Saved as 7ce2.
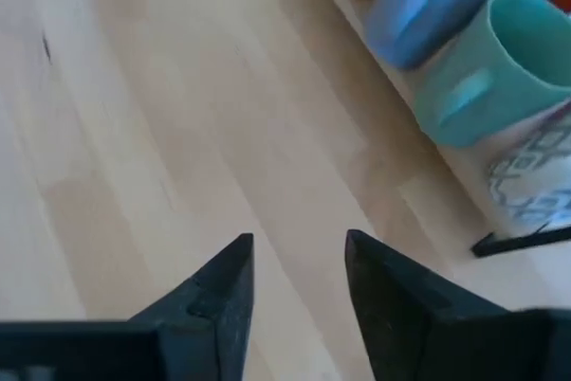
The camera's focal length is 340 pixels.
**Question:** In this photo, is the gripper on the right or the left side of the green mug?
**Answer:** left

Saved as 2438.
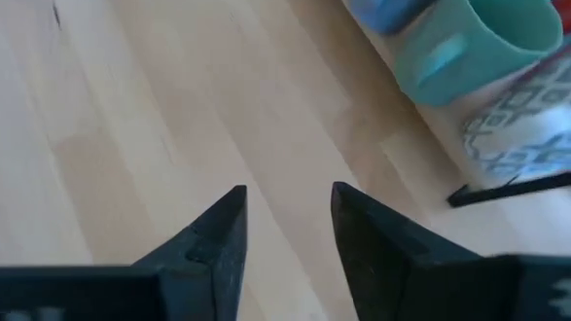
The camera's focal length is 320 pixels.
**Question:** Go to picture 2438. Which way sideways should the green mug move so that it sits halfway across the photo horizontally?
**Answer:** left

